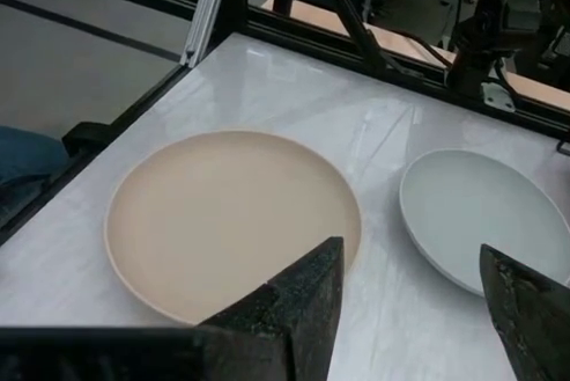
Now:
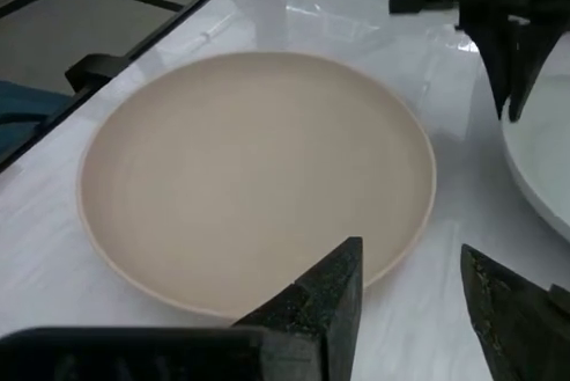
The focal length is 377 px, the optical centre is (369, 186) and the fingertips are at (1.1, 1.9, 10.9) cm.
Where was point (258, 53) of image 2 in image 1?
[227, 131]
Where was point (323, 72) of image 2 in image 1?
[278, 146]
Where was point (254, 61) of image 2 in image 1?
[227, 138]
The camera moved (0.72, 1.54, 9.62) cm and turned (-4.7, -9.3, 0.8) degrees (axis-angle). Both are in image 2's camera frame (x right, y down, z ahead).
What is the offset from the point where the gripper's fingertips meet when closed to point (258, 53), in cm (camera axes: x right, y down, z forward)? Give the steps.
Same point in image 1: (227, 131)
Lens distortion: small
With the camera's turn undone = (227, 131) rotated by (4.7, 9.3, -0.8) degrees = (291, 104)
Shift in y = 104 - 53 = 51 px
Pixels from centre = 104 - 186 = -82 px
Depth = (focal length * move down - pixels from centre * move ahead) / shift = (377 * 1.54 - (-82) * 9.62) / 51 = (580.58 - (-788.84)) / 51 = 1369.42 / 51 = 26.9 cm
Right of the camera = (x - centre x) * depth / focal length = (258 - 369) * 26.9 / 377 = -7.9 cm
Down from the camera = (y - centre y) * depth / focal length = (53 - 186) * 26.9 / 377 = -9.5 cm
From the fingertips = (right, down, depth) - fingertips = (-7.9, -9.5, 26.9) - (1.1, 1.9, 10.9) = (-9.0, -11.4, 16.0) cm
Between the fingers? no
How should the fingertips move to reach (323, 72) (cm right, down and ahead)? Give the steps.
Same point in image 1: (278, 146)
Lens distortion: small
With the camera's turn undone = (278, 146) rotated by (4.7, 9.3, -0.8) degrees = (339, 117)
Shift in y = 117 - 72 = 45 px
Pixels from centre = 117 - 186 = -69 px
Depth = (focal length * move down - pixels from centre * move ahead) / shift = (377 * 1.54 - (-69) * 9.62) / 45 = (580.58 - (-663.78)) / 45 = 1244.36 / 45 = 27.7 cm
Right of the camera = (x - centre x) * depth / focal length = (323 - 369) * 27.7 / 377 = -3.4 cm
Down from the camera = (y - centre y) * depth / focal length = (72 - 186) * 27.7 / 377 = -8.4 cm
From the fingertips = (right, down, depth) - fingertips = (-3.4, -8.4, 27.7) - (1.1, 1.9, 10.9) = (-4.5, -10.3, 16.8) cm
Between the fingers? no
